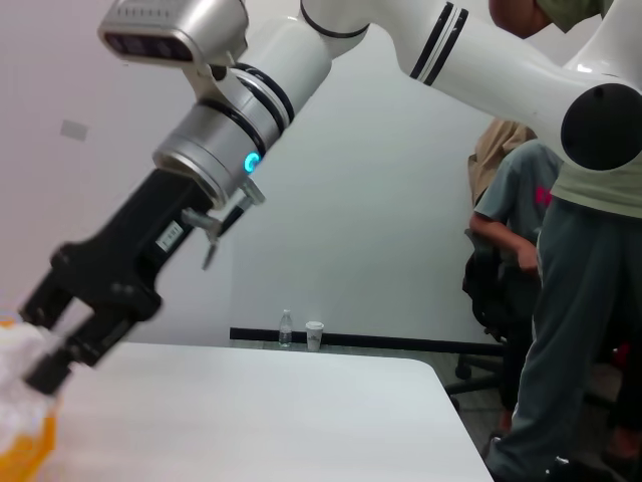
depth check: the point at (293,253) vs the point at (157,452), which is farther
Answer:
the point at (293,253)
What's the depth of the point at (339,329) in this frame? A rough figure will do.
Answer:
approx. 9 feet
What's the depth to the point at (344,209)? A rough figure will do.
Answer:
approx. 9 feet
What's the z-distance of the point at (446,161) from the camera? A rough figure will do.
Answer:
approx. 9 feet
Can you tell how far the point at (376,151) is from the camera? A rough figure will do.
Answer:
approx. 8 feet
